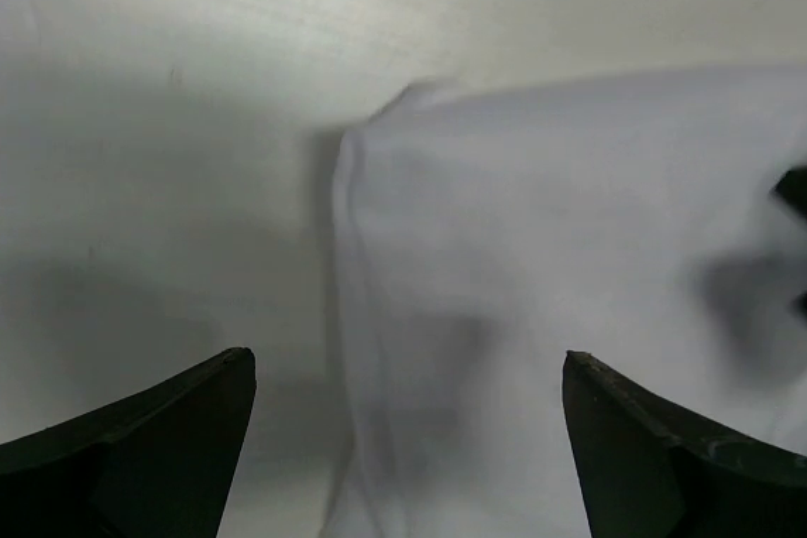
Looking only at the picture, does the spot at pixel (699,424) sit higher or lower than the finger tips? lower
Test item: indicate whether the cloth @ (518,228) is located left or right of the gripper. right
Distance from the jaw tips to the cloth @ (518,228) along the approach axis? 65mm
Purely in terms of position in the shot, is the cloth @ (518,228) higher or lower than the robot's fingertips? higher
